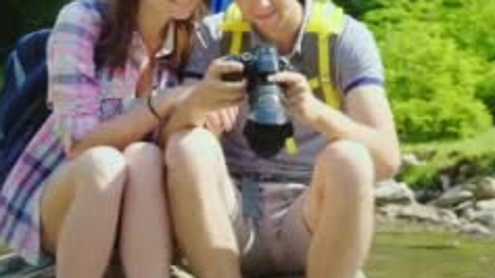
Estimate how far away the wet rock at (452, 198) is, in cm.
1004.3
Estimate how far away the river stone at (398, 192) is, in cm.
1008.6
